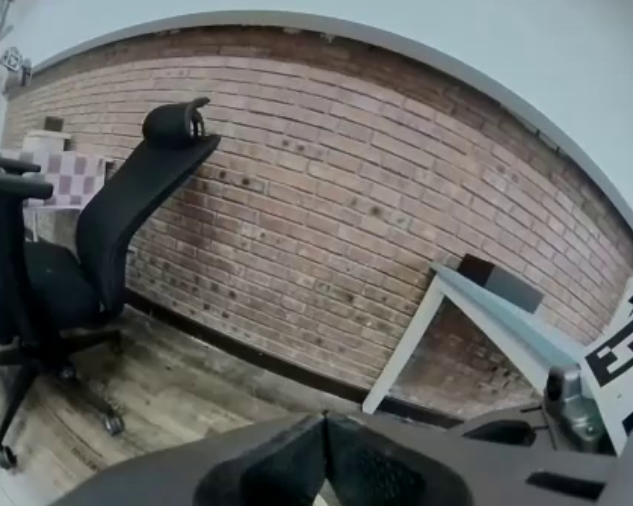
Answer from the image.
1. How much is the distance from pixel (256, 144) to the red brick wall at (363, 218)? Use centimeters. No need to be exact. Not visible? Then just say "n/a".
Around 50 centimetres
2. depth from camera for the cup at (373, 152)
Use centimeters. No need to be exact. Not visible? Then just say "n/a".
n/a
